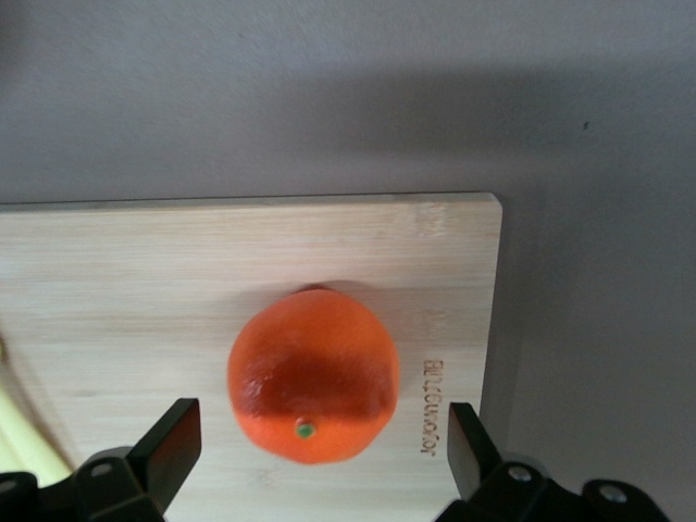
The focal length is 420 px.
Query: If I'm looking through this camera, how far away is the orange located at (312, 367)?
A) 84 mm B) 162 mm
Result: B) 162 mm
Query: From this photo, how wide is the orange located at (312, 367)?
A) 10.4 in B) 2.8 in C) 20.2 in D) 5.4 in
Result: B) 2.8 in
